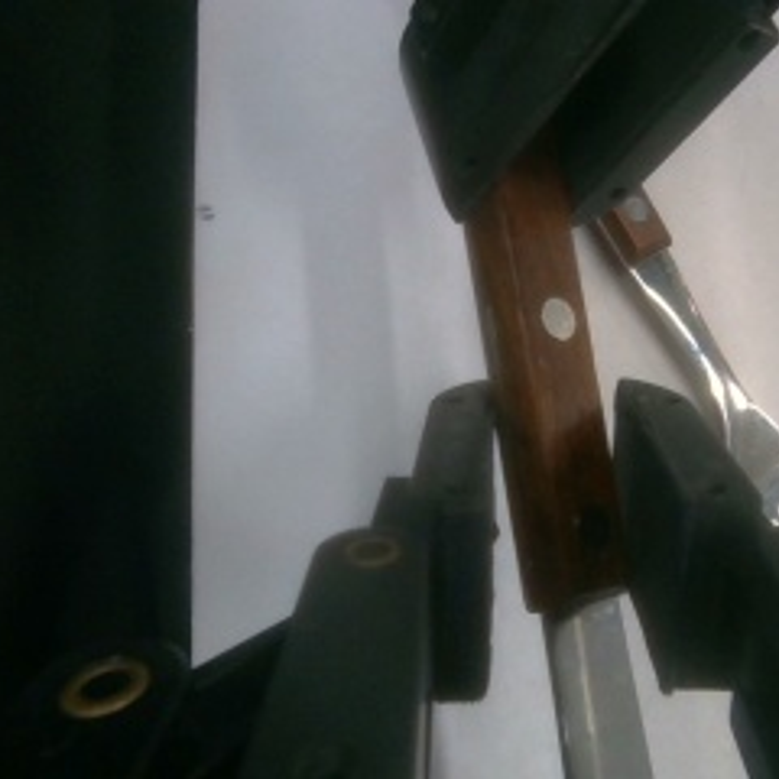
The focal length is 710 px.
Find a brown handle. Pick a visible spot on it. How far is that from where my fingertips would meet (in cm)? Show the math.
Where the fingertips would meet: at (548, 431), depth ~ 11.2 cm
Brown handle: at (533, 322), depth ~ 8.0 cm
Forward = object depth - fingertip depth = 8.0 - 11.2 = -3.2 cm
Right of the fingertips ~ -0.4 cm
Down from the fingertips ~ -1.4 cm
Straight-line distance = sqrt(forward**2 + right**2 + down**2) = sqrt((-3.2)**2 + (-0.4)**2 + (-1.4)**2) = 3.5 cm
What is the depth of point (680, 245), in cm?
17.2
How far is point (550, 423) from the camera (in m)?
0.077
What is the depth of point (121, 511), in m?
0.153
